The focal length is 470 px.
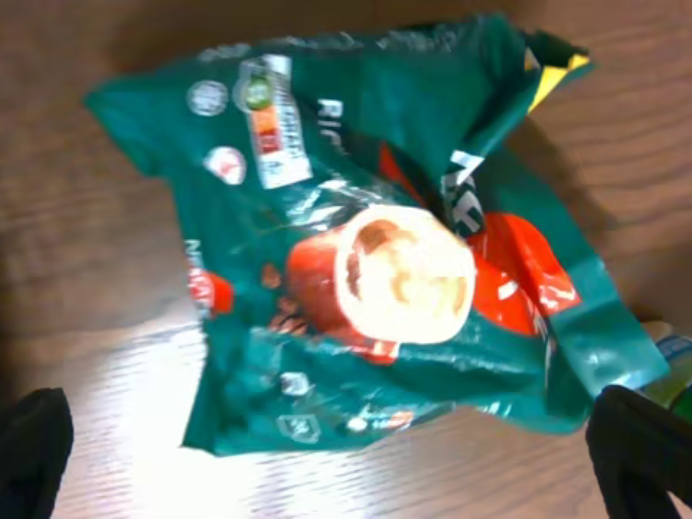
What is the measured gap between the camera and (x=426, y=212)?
0.16 meters

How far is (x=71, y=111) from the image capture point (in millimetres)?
231

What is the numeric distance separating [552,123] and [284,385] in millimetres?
199

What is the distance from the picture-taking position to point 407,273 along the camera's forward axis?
0.17 meters

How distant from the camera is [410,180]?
17.2cm

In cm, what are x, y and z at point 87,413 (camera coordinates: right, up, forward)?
(-15.2, -9.0, 26.9)

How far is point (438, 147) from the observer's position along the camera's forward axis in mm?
173

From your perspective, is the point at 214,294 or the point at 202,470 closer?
the point at 214,294

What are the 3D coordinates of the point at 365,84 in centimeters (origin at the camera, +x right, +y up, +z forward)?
(0.7, 6.3, 16.7)

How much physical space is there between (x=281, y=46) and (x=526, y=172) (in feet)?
0.42

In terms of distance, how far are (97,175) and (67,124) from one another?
0.03m

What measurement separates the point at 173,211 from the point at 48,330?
99 mm

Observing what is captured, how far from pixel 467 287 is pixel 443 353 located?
1.30 inches

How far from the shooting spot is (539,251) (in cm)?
21.9

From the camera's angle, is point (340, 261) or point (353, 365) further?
point (353, 365)

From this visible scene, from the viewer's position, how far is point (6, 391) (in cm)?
26.1

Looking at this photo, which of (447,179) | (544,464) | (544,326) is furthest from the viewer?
(544,464)

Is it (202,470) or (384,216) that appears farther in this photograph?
(202,470)

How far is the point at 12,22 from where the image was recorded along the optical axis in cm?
21.9

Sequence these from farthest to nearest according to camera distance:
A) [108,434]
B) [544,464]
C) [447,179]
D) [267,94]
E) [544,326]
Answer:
[544,464], [108,434], [544,326], [447,179], [267,94]

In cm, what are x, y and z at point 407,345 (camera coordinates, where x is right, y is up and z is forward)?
(2.5, -3.5, 19.0)

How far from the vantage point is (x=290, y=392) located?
205 millimetres

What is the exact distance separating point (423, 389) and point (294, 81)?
0.13 meters
